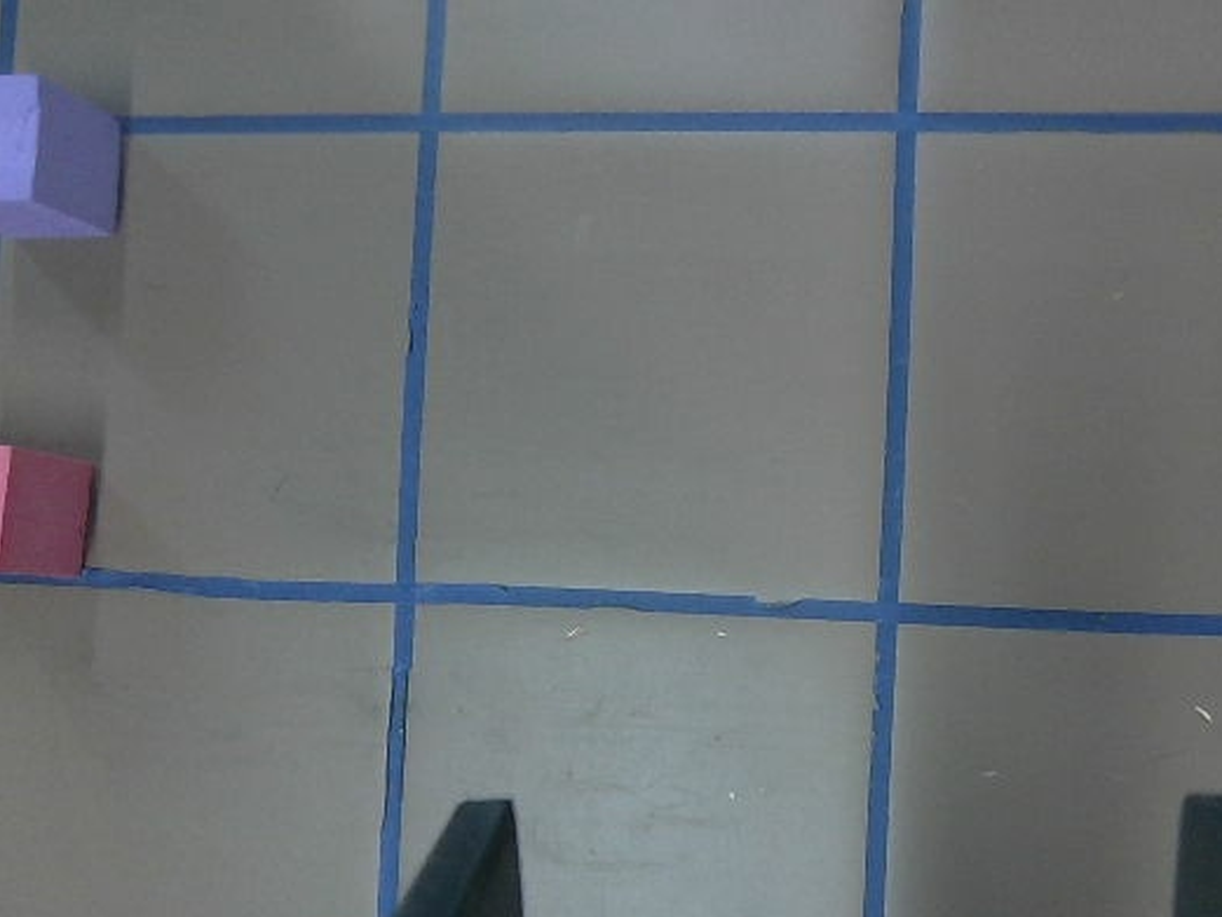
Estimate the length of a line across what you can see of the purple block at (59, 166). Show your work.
Real span ≈ 7.1 cm
Edges: (59, 87), (59, 235)
Span in pixels = 235 - 87 = 148 px
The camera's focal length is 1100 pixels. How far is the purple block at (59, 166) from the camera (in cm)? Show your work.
Distance from the camera = focal length × real span / span in pixels = 1100 × 7.1 / 148 = 52.8 cm
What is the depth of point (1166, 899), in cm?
51.0
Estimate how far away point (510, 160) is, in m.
0.550
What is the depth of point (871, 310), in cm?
53.1
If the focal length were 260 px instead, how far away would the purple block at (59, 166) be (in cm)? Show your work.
Distance from the camera = focal length × real span / span in pixels = 260 × 7.1 / 148 = 12.5 cm
